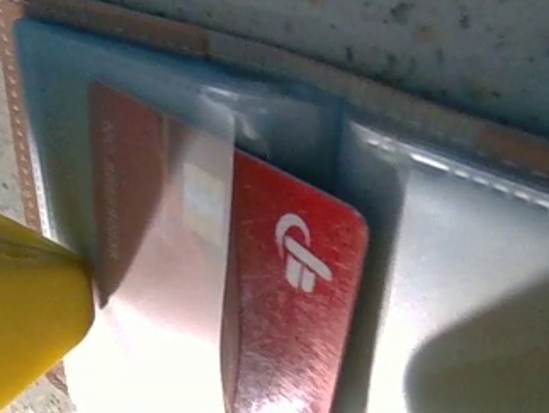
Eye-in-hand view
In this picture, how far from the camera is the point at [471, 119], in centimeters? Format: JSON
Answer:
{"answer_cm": 7.4}
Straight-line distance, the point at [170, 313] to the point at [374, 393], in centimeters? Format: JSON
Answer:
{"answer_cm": 3.8}
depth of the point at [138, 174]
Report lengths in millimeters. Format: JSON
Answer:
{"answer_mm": 104}
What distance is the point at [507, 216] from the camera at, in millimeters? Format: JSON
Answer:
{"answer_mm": 70}
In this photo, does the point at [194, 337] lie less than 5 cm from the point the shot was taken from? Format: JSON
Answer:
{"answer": false}
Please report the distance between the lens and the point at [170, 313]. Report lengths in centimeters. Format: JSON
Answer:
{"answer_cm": 11.2}
